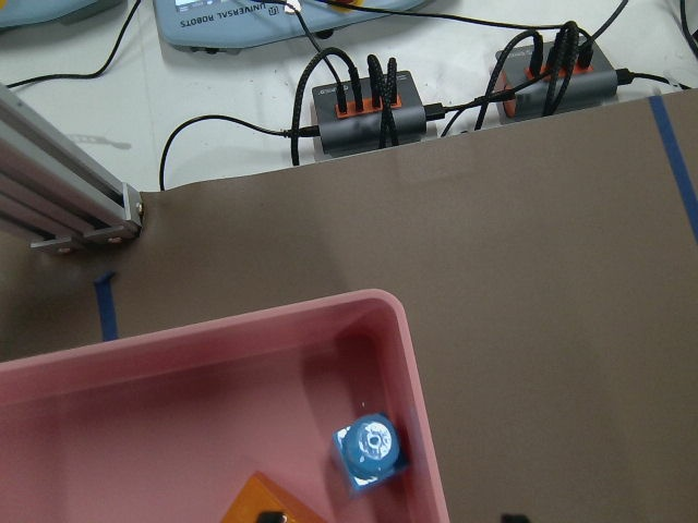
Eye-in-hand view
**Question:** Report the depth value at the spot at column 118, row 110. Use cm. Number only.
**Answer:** 48

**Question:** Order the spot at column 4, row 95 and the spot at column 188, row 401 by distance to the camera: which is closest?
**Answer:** spot at column 4, row 95

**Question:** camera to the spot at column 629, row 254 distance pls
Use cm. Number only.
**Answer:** 34

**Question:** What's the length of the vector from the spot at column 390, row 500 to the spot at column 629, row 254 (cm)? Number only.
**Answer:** 22

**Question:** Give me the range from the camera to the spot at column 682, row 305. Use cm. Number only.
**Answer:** 33

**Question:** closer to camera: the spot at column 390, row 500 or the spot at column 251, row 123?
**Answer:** spot at column 390, row 500

